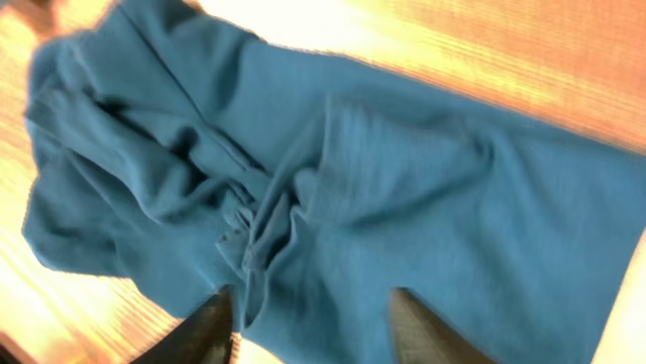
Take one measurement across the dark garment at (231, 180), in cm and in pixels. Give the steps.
True size ≈ 43.8 cm
Opposite edges: (27, 112), (610, 307)
Size in pixels = √((610 - 27)² + (307 - 112)²) = 615 px
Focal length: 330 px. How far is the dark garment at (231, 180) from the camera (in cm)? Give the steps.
Distance = focal length · true size / size in pixels = 330 · 43.8 / 615 = 23.5 cm
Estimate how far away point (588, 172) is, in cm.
18.6
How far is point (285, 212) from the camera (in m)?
0.228
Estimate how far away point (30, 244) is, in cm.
30.3
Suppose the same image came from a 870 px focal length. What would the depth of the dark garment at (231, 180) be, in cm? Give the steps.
Distance = focal length · true size / size in pixels = 870 · 43.8 / 615 = 62.0 cm
